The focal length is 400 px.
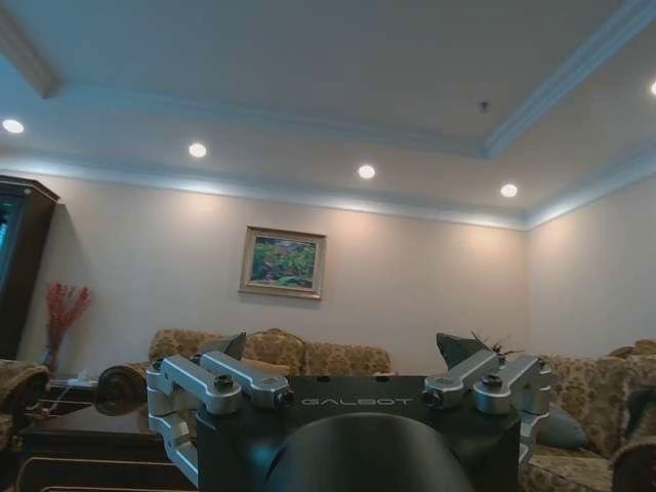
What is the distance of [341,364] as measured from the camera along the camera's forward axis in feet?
11.51

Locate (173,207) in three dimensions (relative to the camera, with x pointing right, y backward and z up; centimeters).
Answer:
(-148.2, -399.8, 40.5)

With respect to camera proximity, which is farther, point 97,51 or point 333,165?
point 333,165

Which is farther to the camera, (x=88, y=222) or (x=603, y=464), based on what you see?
(x=88, y=222)

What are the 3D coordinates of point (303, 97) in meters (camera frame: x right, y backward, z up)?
(-0.140, -2.987, 1.119)

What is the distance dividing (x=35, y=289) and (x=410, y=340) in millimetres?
3536

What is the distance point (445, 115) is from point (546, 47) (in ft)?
2.75

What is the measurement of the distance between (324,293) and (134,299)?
178.2 cm

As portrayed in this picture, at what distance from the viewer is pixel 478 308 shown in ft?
13.66

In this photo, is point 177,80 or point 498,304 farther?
point 498,304

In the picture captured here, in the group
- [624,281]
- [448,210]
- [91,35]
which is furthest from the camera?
[448,210]

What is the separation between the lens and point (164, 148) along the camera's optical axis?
3696mm

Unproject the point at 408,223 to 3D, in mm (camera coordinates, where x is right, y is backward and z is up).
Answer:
(916, -4309, 260)

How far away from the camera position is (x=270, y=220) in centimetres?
410.6

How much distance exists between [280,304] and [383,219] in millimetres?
1410

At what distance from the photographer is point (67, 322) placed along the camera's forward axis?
3462 mm

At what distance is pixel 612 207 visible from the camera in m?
3.34

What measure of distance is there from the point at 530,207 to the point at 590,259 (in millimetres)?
1049

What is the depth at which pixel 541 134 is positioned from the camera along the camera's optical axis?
3.04 meters

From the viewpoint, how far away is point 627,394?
2053 millimetres

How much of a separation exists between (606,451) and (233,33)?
3.10 metres

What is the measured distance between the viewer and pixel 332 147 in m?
3.46

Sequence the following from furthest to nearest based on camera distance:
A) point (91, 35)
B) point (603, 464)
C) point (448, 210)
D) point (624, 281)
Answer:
point (448, 210), point (624, 281), point (91, 35), point (603, 464)
